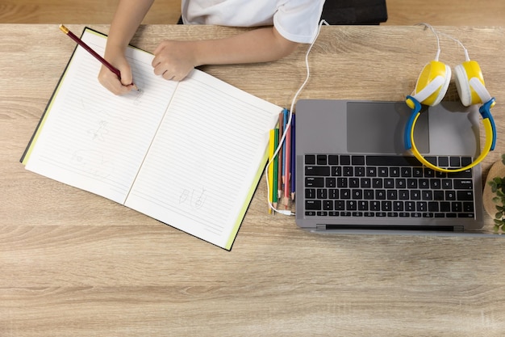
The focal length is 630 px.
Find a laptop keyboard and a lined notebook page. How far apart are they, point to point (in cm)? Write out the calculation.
Laptop keyboard: at (386, 187), depth ≈ 101.7 cm
Lined notebook page: at (206, 159), depth ≈ 104.5 cm
Offset in the image plane ≈ 29.5 cm
Depth offset = 104.5 - 101.7 = 2.8 cm
Straight-line distance = sqrt(offset in the image plane^2 + depth offset^2) = sqrt(29.5^2 + 2.8^2) = 29.6 cm
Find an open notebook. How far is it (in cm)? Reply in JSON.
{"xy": [156, 142], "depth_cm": 104.7}
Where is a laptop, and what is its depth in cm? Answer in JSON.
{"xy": [384, 170], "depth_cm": 102.2}
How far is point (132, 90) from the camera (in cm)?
106.2
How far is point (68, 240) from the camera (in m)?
1.020
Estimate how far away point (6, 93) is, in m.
1.058
